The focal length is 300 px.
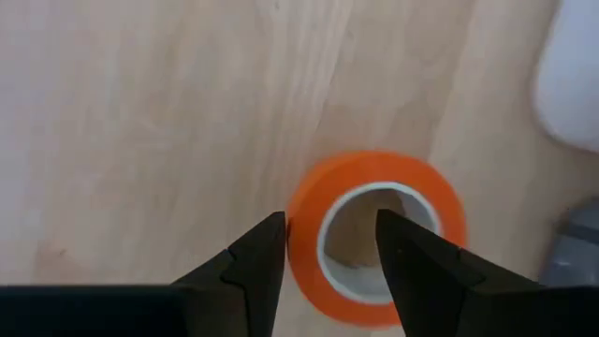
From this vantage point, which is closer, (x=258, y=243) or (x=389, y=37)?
(x=258, y=243)

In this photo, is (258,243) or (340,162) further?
(340,162)

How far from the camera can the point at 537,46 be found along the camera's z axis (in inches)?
4.77

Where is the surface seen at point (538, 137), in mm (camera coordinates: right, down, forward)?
(100, -14, 125)

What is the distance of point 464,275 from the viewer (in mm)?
60

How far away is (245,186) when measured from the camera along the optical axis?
4.61 inches

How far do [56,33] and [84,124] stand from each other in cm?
3.3

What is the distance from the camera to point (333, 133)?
11.8 centimetres

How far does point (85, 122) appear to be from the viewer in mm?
110

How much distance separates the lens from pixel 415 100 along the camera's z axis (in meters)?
0.119

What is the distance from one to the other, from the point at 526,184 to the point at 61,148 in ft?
0.608

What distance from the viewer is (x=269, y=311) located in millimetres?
78

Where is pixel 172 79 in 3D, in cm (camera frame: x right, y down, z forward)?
(-4.7, -3.4, 11.1)

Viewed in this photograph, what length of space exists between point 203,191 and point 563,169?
0.151 meters

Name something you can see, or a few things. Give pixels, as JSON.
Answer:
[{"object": "orange tape", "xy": [375, 233]}]

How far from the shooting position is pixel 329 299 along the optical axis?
9.8 centimetres

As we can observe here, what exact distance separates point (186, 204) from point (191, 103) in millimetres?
38
